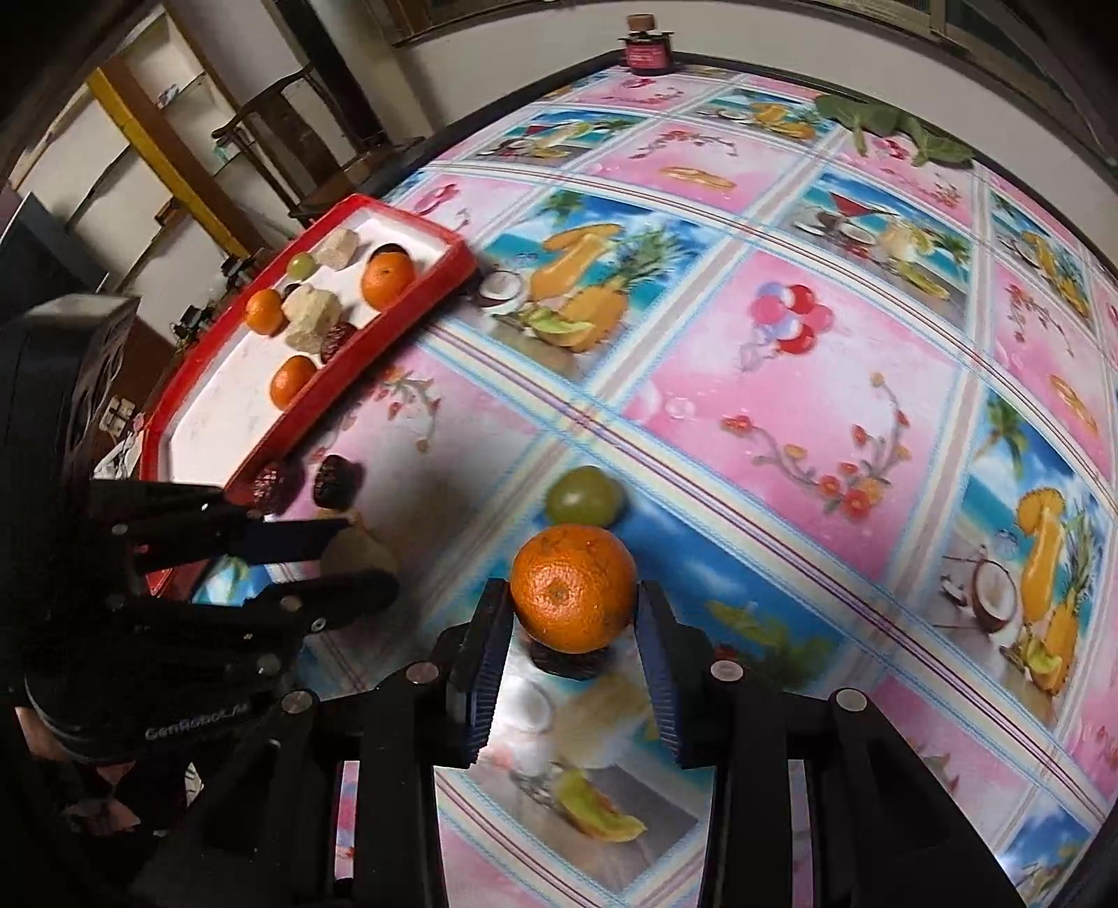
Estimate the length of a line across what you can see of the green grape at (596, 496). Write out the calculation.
Real span ≈ 2.9 cm
Endpoints: (546, 493), (627, 499)
Span in the image = √((627 - 546)² + (499 - 493)²) = 81 px
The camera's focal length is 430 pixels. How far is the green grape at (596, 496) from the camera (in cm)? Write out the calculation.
Depth = focal length · real span / span in the image = 430 · 2.9 / 81 = 15.4 cm
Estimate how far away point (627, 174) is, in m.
0.244
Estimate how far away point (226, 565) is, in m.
0.198
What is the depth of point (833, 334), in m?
0.165
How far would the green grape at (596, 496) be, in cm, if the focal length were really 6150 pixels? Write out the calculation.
Depth = focal length · real span / span in the image = 6150 · 2.9 / 81 = 220.2 cm
